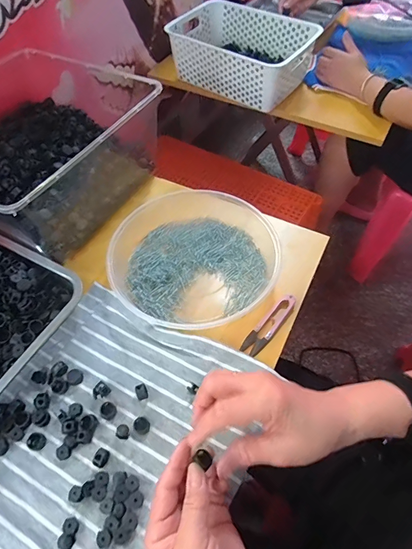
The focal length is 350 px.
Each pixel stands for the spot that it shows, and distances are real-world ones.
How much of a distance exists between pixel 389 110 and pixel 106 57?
0.612 metres

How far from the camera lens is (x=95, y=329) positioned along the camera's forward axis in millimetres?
441

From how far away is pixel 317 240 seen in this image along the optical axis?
1.683 feet

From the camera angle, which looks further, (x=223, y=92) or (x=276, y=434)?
(x=223, y=92)

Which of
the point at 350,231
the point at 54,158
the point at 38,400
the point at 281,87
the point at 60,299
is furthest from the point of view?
the point at 350,231

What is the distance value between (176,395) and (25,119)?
20.57 inches

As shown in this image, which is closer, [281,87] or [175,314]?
[175,314]

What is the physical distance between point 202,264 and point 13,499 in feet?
1.091

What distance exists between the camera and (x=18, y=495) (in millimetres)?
345

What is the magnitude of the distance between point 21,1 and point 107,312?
53.1 cm

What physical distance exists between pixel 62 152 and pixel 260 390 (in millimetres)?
475

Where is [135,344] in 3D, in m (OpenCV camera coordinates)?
(-0.087, 0.087, 0.427)

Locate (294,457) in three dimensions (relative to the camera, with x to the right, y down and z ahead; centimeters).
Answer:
(7.2, 14.9, 28.7)

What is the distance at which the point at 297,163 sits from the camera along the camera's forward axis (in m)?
1.433

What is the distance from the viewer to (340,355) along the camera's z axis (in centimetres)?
97.0

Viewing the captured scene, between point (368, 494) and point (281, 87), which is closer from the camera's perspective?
point (368, 494)

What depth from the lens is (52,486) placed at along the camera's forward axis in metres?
0.349

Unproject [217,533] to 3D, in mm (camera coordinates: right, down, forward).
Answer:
(10, 220, 298)

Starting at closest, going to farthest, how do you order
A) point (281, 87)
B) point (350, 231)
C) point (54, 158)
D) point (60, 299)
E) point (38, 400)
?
point (38, 400), point (60, 299), point (54, 158), point (281, 87), point (350, 231)

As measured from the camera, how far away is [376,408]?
1.029 ft

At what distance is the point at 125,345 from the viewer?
0.428m

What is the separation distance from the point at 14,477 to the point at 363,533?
364 millimetres

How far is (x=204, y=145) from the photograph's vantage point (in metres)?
1.473
